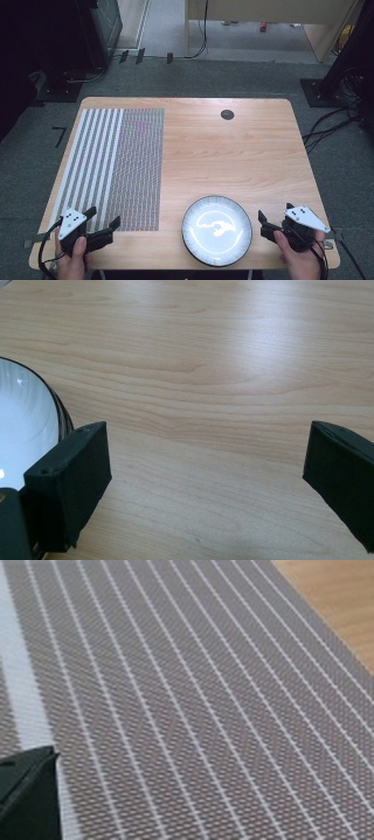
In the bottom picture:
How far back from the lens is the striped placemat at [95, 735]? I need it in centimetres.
It's 17.9 centimetres away.

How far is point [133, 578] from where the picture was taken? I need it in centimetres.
The depth is 26.1 centimetres.

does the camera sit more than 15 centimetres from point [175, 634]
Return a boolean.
true

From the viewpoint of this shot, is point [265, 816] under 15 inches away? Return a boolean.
true

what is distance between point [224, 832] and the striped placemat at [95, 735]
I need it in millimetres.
I'd say 59 millimetres.

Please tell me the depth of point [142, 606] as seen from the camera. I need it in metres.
I'd say 0.244 metres.

